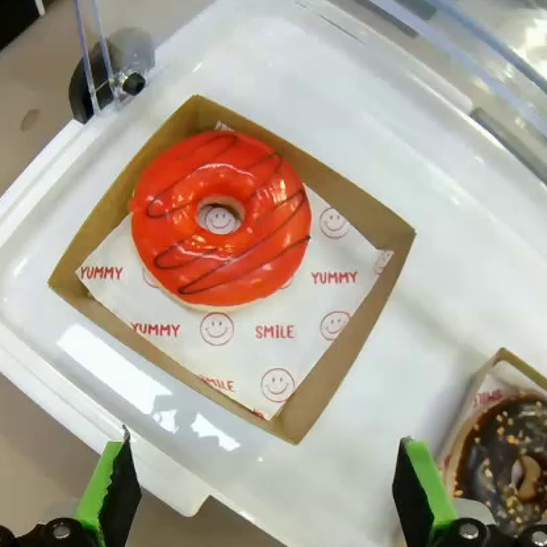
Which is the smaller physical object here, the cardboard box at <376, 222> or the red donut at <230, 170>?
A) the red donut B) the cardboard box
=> A)
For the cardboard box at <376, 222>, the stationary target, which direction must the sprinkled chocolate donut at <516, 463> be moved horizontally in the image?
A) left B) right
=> A)
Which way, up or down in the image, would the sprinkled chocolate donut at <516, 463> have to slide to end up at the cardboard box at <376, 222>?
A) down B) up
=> B)
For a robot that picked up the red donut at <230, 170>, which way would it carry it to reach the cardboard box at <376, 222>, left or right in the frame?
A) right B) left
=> A)
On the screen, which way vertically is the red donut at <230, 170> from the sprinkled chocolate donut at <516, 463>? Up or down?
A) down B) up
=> B)
